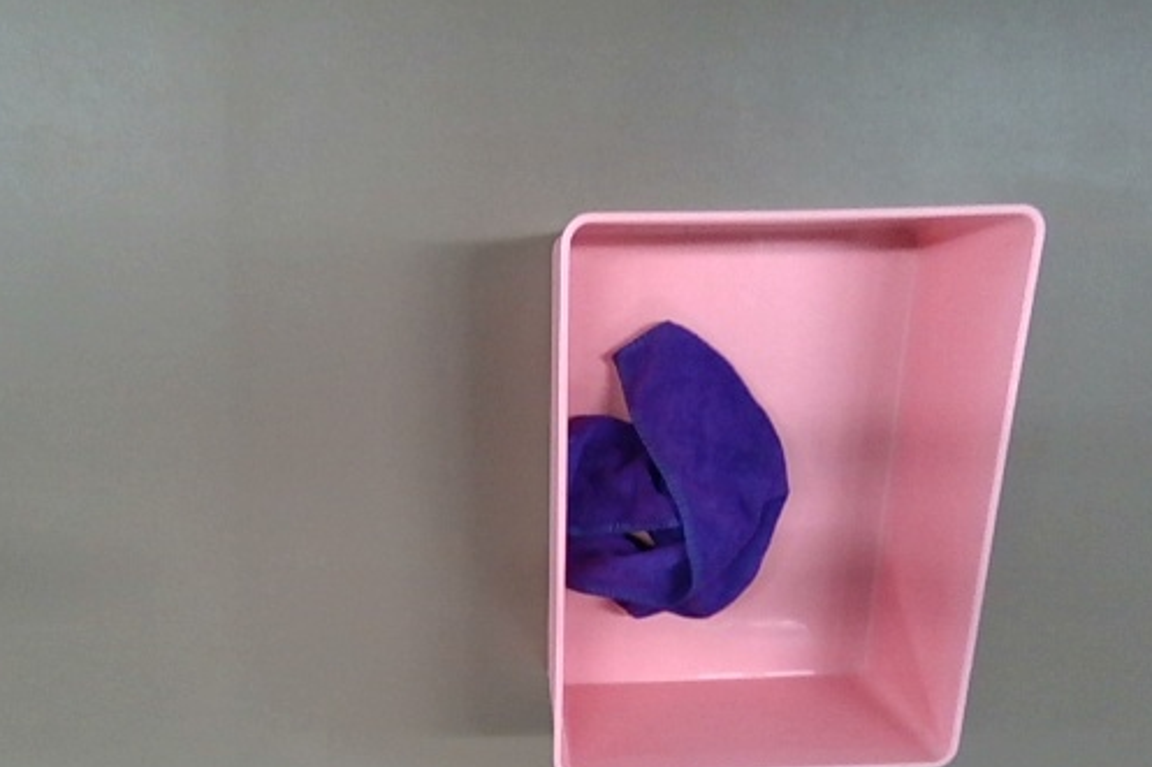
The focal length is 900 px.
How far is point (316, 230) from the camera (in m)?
0.531
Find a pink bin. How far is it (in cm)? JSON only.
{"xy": [983, 473], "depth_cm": 48.9}
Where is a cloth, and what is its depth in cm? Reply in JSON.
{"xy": [684, 478], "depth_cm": 52.6}
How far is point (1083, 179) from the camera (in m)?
0.531
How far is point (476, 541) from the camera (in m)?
0.592
